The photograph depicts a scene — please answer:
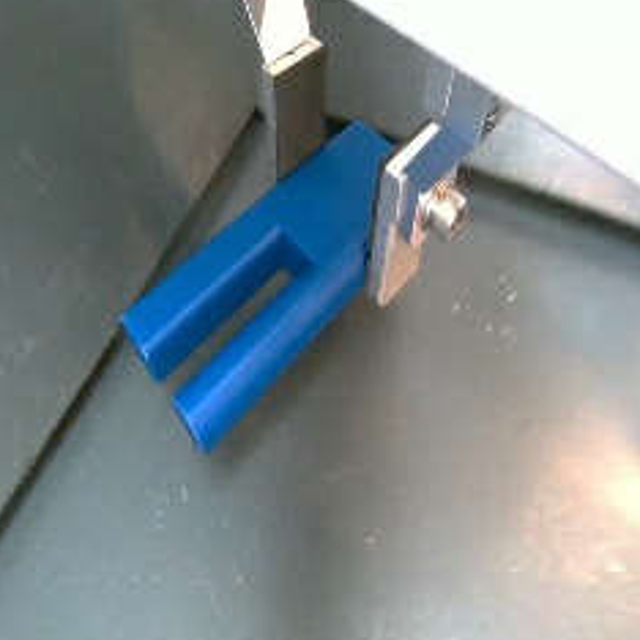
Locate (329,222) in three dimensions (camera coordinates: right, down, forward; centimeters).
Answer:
(0.3, -2.5, 14.7)

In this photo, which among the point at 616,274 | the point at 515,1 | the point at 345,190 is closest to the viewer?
the point at 515,1

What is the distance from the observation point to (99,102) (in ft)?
0.494

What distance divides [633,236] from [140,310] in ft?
0.657

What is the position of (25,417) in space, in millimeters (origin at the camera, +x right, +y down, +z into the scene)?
(-89, 22, 127)

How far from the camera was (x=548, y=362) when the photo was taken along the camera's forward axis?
16.1 centimetres

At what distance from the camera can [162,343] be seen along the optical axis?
0.425 feet

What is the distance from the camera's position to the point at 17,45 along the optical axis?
13.3 centimetres

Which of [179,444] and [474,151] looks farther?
[474,151]

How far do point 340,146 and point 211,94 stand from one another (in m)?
0.064

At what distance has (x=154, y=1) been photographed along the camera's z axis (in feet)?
0.557

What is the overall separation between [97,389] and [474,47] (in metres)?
0.140

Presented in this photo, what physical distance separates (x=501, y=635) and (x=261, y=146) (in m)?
0.175

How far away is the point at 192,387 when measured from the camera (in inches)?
4.69

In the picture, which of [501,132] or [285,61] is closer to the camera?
[285,61]

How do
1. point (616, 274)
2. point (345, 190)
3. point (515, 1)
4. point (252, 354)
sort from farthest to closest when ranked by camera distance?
point (616, 274) → point (345, 190) → point (252, 354) → point (515, 1)

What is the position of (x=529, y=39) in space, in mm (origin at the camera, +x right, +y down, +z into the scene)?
(31, -32, 64)

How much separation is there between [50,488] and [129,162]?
0.290 feet

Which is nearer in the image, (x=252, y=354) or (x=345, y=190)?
(x=252, y=354)

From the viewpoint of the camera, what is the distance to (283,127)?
0.146 metres

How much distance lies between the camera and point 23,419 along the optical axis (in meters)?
0.127

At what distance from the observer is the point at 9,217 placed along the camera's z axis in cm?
12.8

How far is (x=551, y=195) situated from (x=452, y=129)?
0.313 feet
